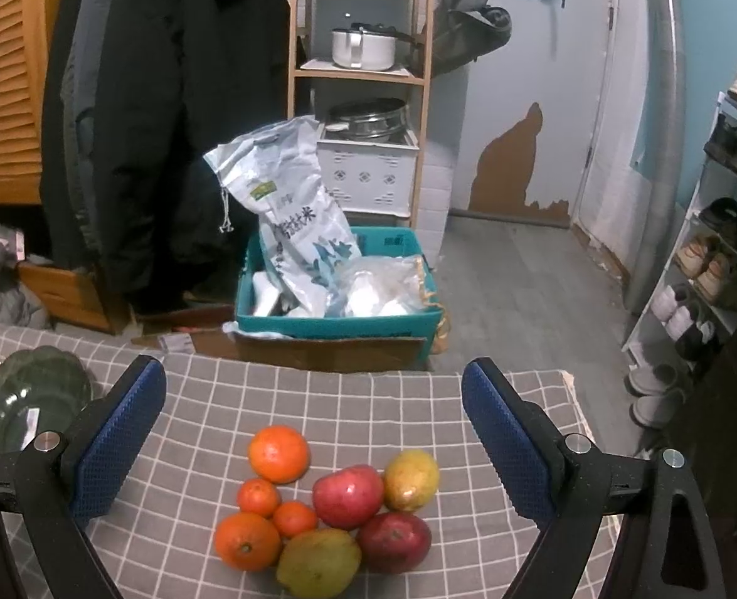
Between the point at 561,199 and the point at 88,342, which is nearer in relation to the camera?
the point at 88,342

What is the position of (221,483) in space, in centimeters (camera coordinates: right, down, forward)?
(-15.7, 21.4, 38.1)

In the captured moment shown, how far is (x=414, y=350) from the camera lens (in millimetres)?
708

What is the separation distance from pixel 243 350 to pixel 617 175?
171.2 cm

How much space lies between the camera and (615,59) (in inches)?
48.46

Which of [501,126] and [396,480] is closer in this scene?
[396,480]

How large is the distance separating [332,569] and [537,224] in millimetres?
1870

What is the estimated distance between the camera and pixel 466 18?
2.138 ft

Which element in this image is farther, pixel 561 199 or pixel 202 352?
pixel 561 199

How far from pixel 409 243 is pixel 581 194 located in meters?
1.367

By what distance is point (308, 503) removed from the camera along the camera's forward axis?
0.388 m

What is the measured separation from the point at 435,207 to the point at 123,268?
0.951 m

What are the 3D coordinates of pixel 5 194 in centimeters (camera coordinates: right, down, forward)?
(-94.2, -25.1, 65.1)

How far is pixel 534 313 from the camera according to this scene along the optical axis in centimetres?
127.2

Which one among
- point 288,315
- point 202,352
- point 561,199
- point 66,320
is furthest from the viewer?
point 561,199

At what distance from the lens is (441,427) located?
1.565ft

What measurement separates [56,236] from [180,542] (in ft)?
2.312

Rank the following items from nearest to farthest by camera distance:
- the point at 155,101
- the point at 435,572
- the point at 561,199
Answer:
the point at 435,572 < the point at 155,101 < the point at 561,199

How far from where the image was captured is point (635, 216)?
1.392 metres

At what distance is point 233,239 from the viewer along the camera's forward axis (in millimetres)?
720

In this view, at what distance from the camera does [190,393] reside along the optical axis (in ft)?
1.489

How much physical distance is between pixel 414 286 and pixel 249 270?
311mm

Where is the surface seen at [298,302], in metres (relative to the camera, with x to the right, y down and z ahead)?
(-0.123, 0.005, 0.678)
